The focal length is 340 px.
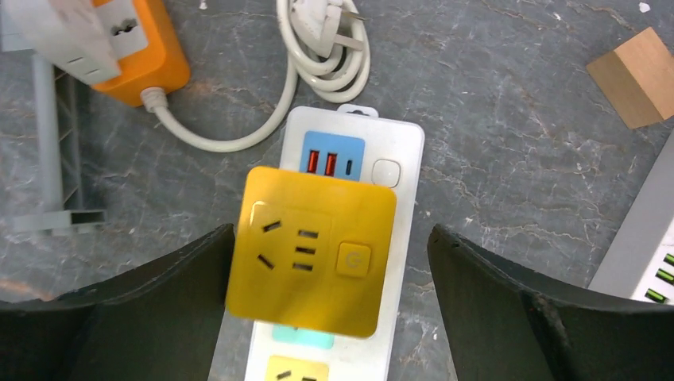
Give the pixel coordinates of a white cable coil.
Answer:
[326, 48]

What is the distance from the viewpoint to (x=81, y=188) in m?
0.23

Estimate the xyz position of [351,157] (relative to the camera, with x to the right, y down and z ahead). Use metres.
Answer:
(0.009, -0.019, 0.191)

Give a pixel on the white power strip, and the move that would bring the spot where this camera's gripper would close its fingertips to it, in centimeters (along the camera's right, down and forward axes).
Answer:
[403,231], offset (3.9, 0.5, 4.0)

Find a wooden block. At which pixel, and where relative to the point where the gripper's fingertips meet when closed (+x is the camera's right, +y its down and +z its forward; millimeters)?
(640, 78), offset (176, -81, 45)

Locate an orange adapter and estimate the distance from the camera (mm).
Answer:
(147, 55), 195 mm

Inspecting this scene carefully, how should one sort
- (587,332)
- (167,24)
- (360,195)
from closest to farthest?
(587,332) < (360,195) < (167,24)

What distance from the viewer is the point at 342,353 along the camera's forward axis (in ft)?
0.61

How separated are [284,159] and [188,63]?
0.334 feet

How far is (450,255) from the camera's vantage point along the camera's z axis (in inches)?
4.76

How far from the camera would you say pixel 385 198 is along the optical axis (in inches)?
5.20

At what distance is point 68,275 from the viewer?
0.22 metres

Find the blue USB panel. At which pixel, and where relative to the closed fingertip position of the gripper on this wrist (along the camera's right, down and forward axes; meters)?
(332, 152), offset (0.000, -0.039, 0.042)

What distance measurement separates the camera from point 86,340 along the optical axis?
6.0 centimetres

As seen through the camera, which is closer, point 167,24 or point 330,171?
point 330,171

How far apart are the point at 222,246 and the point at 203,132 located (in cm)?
12.0

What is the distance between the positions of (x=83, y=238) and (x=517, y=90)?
0.30 m

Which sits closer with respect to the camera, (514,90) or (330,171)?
(330,171)

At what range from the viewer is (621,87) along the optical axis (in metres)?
0.20

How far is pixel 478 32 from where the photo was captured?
0.730 feet

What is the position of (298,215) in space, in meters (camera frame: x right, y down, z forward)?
(-0.014, 0.009, 0.132)

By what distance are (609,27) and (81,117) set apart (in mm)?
351
